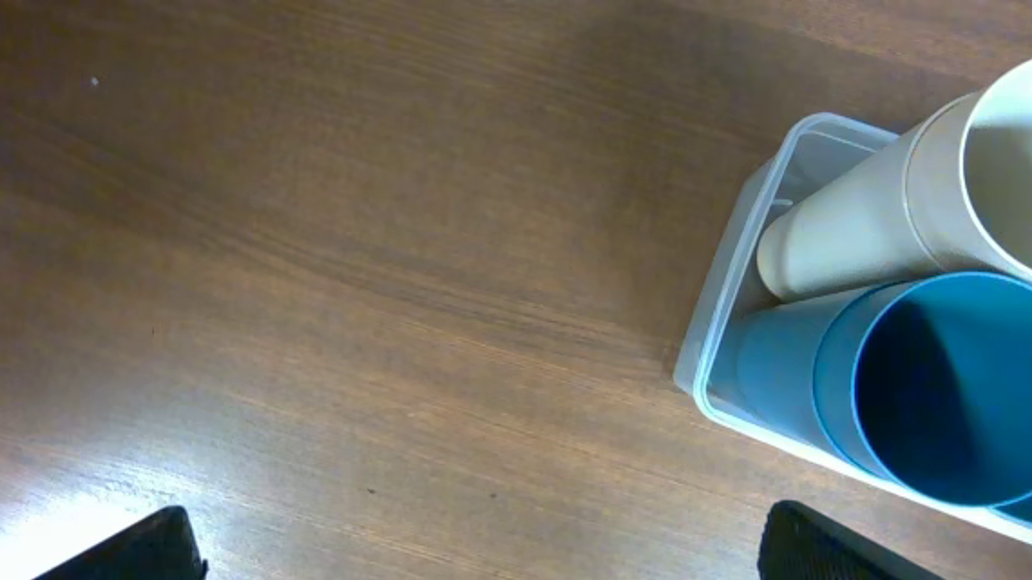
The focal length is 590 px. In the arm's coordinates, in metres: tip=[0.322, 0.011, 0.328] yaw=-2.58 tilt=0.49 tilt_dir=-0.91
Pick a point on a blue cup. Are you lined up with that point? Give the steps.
Blue cup: at (938, 383)
Spot straight below the gripper: (510, 387)
Gap right in the image: about 0.212 m
Gap up in the image: about 0.014 m
Image right, in the arm's axes = (cos(yaw), sin(yaw)) = (cos(-2.58), sin(-2.58)) = (-0.846, -0.533)
Image up, in the arm's axes = (-sin(yaw), cos(yaw)) = (0.533, -0.846)
Move = gap right * image right + gap up * image up = 0.212 * (-0.846, -0.533) + 0.014 * (0.533, -0.846) = (-0.172, -0.125) m
New position = tip + move = (0.322, 0.011) + (-0.172, -0.125) = (0.150, -0.114) m
Distance to move = sqrt((-0.172)^2 + (-0.125)^2) = 0.213 m
Lined up (within 0.02 m)? 0.213 >= 0.02, so no
